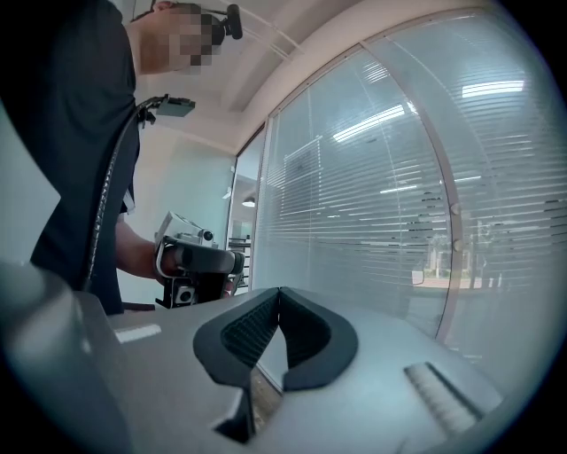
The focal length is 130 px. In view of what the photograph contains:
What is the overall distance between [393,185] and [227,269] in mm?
540

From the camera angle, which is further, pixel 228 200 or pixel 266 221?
pixel 228 200

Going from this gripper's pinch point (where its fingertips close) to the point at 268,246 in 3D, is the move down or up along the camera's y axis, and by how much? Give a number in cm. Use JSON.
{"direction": "down", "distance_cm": 11.0}

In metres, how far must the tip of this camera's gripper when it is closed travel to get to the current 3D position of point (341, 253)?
0.48

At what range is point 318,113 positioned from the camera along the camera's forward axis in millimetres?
682

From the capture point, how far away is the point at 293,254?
717 mm

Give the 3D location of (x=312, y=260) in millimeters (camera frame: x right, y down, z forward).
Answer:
(145, 178, 619)

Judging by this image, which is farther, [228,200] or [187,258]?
[228,200]

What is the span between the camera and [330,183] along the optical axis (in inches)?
23.36

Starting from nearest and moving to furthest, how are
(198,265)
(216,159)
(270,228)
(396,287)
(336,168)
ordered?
(198,265)
(396,287)
(336,168)
(270,228)
(216,159)

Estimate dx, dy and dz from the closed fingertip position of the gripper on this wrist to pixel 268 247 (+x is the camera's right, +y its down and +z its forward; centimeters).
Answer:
(-8.2, 11.6, 79.4)

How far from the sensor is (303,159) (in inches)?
29.46

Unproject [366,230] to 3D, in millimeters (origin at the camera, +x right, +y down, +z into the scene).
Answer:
(311, 29, 445)

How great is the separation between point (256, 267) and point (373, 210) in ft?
2.83

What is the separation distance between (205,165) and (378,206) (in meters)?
2.07

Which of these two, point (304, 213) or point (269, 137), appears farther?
point (269, 137)

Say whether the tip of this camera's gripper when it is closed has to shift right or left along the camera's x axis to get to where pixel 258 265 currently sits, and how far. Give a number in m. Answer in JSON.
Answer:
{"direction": "left", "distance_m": 0.170}

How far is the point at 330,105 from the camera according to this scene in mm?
615

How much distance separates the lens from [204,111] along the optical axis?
1.66 metres

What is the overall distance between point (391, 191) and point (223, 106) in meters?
2.77

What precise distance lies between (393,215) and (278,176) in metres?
0.74

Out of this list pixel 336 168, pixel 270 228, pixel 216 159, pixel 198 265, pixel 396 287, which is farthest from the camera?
pixel 216 159

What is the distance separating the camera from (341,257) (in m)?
0.51

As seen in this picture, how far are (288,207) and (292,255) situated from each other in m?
0.29

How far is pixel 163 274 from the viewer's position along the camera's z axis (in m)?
0.14

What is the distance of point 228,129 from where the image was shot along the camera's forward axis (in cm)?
186.3

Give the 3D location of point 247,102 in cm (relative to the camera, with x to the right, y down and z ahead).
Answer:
(-60.0, -211.6, 183.7)
